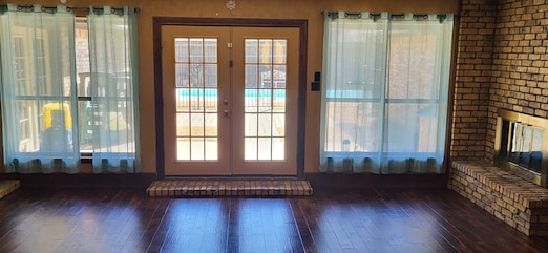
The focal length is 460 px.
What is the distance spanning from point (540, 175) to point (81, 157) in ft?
16.2

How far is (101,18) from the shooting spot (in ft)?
16.8

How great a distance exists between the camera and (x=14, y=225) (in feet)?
14.0

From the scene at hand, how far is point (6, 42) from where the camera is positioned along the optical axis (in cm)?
507

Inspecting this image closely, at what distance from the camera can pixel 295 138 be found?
5633 mm

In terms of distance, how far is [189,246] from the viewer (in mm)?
3857

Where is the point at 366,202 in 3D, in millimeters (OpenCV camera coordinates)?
(1030, 839, 5173)

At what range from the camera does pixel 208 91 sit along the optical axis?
5.48 meters

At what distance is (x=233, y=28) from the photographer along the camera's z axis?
536 centimetres

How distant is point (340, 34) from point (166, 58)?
2.02 m

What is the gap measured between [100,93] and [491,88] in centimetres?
453

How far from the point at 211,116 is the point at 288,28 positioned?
4.48 ft

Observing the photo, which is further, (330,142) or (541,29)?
(330,142)

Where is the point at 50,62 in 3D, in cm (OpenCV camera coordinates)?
(-249, -71, 515)

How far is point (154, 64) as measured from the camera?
5.35 m

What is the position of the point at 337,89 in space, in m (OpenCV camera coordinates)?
(0.74, -0.43, 5.40)

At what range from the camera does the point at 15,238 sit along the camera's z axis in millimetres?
3938

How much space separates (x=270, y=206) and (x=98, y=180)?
2.15 meters

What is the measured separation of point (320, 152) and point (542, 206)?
233 centimetres

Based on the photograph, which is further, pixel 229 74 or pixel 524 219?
pixel 229 74
